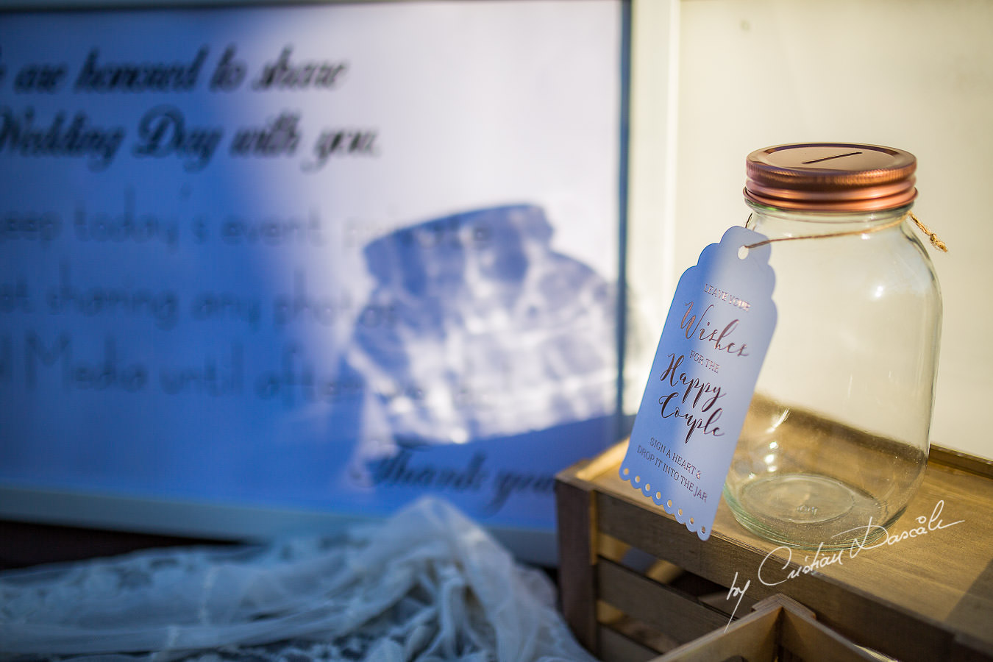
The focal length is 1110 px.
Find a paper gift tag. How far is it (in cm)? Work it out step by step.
Position in the image: (704, 378)
Edge pixels: (668, 512), (746, 229)
Apparent size = sqrt((746 - 668)^2 + (512 - 229)^2) = 294 px
True size ≈ 14.9 cm
Depth = focal length * true size / apparent size = 1110 * 14.9 / 294 = 56.3 cm
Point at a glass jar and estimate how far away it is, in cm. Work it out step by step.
Position in the image: (837, 349)
Edge pixels: (828, 548), (849, 146)
Apparent size = sqrt((849 - 828)^2 + (548 - 146)^2) = 403 px
True size ≈ 21.5 cm
Depth = focal length * true size / apparent size = 1110 * 21.5 / 403 = 59.2 cm
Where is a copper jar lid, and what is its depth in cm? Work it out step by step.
Position in the image: (830, 176)
Edge pixels: (746, 176), (913, 179)
Apparent size = sqrt((913 - 746)^2 + (179 - 176)^2) = 167 px
True size ≈ 8.1 cm
Depth = focal length * true size / apparent size = 1110 * 8.1 / 167 = 53.8 cm
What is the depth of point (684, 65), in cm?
75.0
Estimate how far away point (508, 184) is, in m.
0.799
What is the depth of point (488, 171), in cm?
80.0
